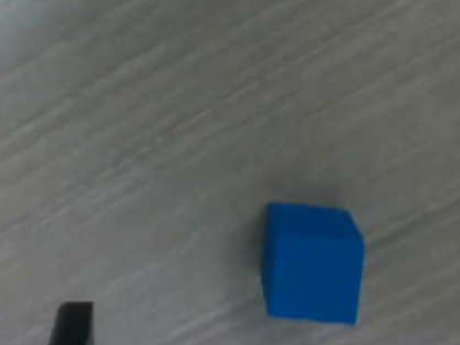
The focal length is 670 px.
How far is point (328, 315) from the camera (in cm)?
19.1
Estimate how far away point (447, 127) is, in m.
0.21
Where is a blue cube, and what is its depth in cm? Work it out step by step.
Pixel: (315, 248)
Endpoints: (307, 318), (318, 207)
Size in pixels = sqrt((318 - 307)**2 + (318 - 207)**2) = 112 px
Physical size ~ 3.4 cm
Distance = focal length * physical size / size in pixels = 670 * 3.4 / 112 = 20.3 cm
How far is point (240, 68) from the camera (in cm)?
20.9
